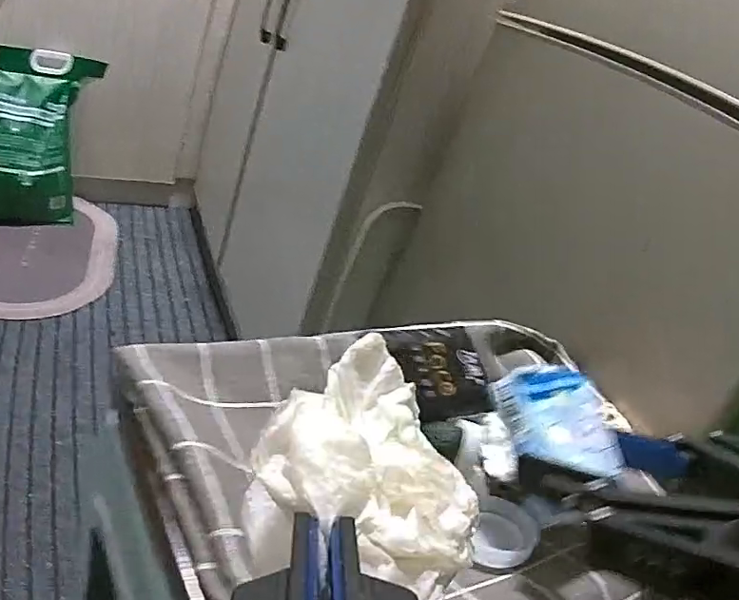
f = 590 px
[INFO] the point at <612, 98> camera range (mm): 406
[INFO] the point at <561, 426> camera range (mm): 252
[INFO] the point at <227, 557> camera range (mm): 174
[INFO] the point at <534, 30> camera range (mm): 489
